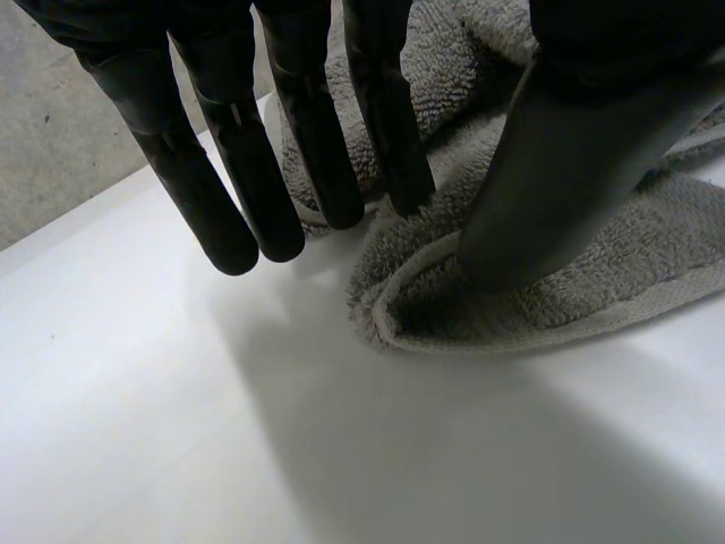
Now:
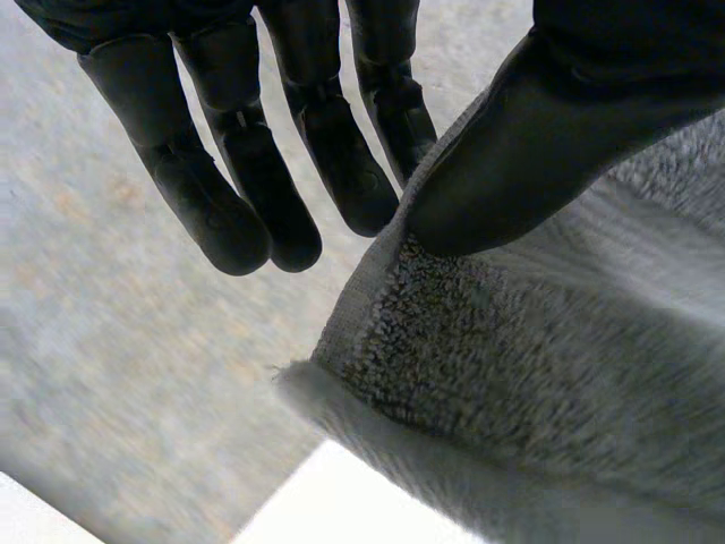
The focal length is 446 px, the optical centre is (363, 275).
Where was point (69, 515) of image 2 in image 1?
out of view
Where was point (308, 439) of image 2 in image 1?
[14, 224]
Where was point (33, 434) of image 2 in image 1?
out of view
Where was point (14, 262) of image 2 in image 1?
out of view
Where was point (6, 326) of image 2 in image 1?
out of view
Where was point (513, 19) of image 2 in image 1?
out of view
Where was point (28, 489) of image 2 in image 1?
out of view
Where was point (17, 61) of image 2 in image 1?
out of view
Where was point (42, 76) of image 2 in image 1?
out of view
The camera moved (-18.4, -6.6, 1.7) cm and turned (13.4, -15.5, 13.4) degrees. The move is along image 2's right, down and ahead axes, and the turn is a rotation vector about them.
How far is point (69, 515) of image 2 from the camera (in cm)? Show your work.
Match in image 1: out of view, so can't triangulate
Estimated depth ≈ 53.1 cm
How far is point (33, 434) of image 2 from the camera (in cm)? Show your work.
Match in image 1: out of view, so can't triangulate
Estimated depth ≈ 51.6 cm
